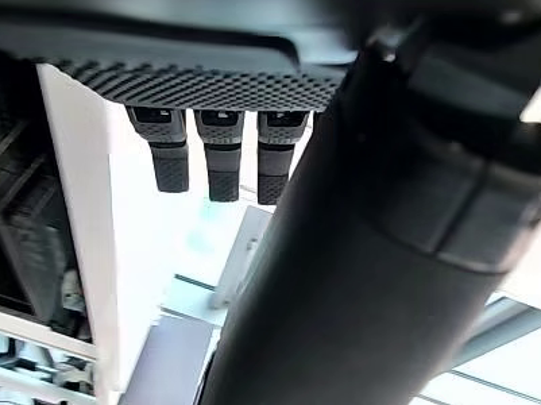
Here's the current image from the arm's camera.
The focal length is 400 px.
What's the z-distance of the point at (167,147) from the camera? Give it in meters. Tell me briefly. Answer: The camera is separated from the point at (167,147) by 0.150m.
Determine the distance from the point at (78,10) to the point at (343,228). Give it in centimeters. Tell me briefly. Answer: The estimated distance from the point at (343,228) to the point at (78,10) is 4.2cm.
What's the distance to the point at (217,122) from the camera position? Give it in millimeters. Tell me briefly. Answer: Looking through the camera, the point at (217,122) is about 139mm away.
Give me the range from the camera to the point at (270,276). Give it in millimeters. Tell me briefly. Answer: Along the camera's viewing axis, the point at (270,276) is 56mm out.
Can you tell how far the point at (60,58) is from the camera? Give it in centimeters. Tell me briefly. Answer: The distance from the camera to the point at (60,58) is 6.2cm.
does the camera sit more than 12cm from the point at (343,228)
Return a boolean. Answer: false
